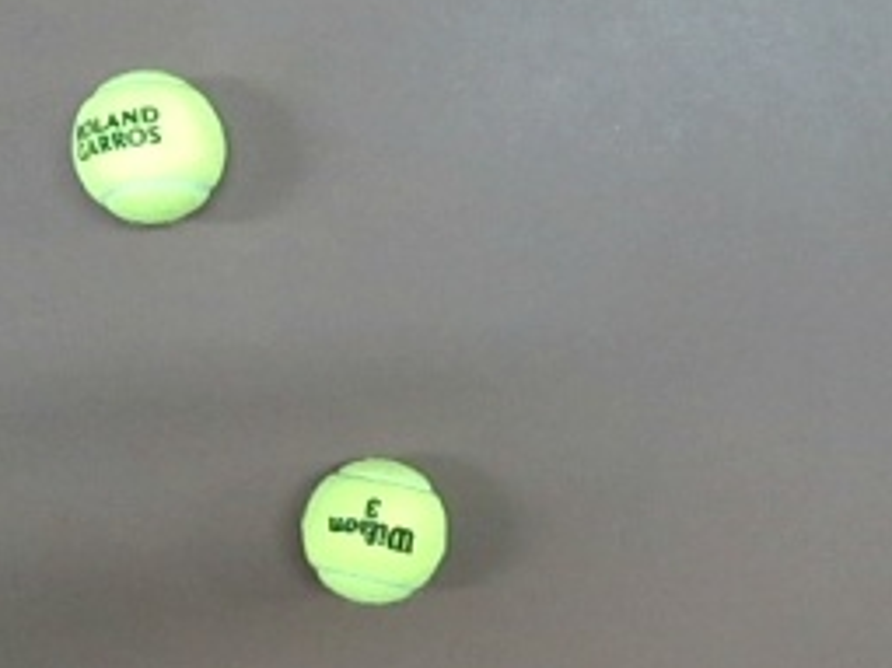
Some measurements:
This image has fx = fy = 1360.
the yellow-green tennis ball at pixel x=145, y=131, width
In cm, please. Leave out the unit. 6.6
